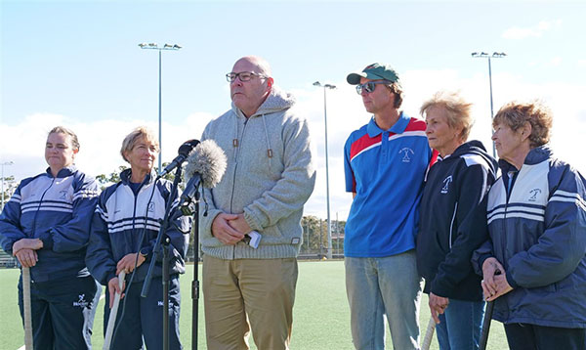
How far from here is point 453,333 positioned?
3.33 m

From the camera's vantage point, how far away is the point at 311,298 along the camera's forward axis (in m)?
9.52

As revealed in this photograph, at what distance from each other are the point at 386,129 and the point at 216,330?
174 centimetres

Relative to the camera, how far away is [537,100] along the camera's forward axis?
3197 millimetres

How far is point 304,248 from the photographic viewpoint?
38.5 metres

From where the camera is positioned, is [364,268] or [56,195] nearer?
[364,268]

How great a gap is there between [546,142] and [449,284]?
963mm

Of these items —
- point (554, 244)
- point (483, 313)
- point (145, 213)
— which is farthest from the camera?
point (145, 213)

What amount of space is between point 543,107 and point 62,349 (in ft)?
12.6

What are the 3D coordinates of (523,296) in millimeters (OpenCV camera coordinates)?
(1200, 634, 2979)

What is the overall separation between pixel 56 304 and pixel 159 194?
1250 mm

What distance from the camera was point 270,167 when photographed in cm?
377

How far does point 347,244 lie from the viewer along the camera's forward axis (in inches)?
150

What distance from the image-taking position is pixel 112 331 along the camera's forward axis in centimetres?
415

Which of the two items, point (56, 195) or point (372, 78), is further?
point (56, 195)

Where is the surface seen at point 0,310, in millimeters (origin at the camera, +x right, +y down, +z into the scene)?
(-4551, 2105, 8883)

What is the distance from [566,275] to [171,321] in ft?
8.48

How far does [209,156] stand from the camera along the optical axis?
123 inches

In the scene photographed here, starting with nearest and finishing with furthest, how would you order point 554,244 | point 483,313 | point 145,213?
point 554,244 < point 483,313 < point 145,213

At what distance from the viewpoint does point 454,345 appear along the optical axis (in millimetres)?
3326

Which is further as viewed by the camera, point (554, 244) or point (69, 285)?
point (69, 285)

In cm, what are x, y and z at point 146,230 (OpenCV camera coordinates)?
(-107, 41, 420)

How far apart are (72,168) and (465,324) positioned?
3.41 m
